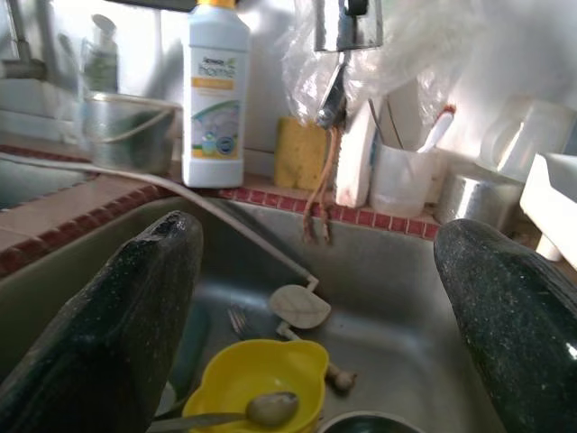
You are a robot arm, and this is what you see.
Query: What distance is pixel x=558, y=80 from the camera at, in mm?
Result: 418
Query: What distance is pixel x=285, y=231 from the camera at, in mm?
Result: 462
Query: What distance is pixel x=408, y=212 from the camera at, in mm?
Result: 444
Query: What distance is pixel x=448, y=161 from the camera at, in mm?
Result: 444
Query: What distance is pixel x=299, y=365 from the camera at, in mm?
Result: 361
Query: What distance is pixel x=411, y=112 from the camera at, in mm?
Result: 380
